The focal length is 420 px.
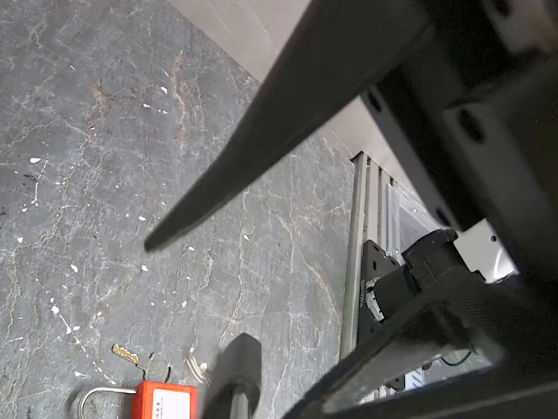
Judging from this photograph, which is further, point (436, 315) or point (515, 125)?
point (436, 315)

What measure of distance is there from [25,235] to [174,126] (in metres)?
0.227

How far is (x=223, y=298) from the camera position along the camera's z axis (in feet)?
1.347

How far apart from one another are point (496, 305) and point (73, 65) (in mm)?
468

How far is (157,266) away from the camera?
0.379m

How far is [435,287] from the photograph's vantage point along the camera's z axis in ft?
0.442

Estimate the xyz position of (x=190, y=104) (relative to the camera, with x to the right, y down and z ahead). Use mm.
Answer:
(-117, -128, 542)

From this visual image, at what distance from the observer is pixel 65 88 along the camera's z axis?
1.374 ft

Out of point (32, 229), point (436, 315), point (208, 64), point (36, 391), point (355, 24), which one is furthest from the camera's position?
point (208, 64)

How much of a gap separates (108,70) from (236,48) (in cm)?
30.8

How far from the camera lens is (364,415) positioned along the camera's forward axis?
10.1 cm

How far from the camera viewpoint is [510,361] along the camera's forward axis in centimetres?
9.3

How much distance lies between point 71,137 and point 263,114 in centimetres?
37.2

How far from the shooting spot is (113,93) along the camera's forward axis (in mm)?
460

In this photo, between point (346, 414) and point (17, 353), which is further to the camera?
point (17, 353)

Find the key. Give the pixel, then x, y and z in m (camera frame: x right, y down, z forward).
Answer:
[243,364], at (-0.010, 0.038, 0.110)

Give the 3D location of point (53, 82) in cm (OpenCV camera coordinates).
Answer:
(-23.2, -12.1, 41.3)

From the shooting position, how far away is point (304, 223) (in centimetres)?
56.5
